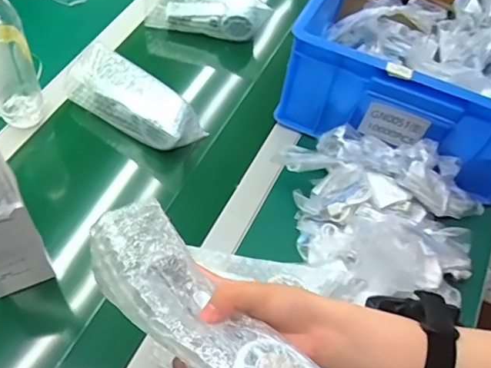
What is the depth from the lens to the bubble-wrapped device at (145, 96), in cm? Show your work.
Edge pixels: (72, 63), (197, 141)
Actual size parallel to the image plane ≈ 21.4 cm
Apparent size = sqrt((197 - 72)^2 + (141 - 63)^2) = 147 px
Focal length ≈ 490 px
Distance from the camera = focal length * actual size / apparent size = 490 * 21.4 / 147 = 71.3 cm
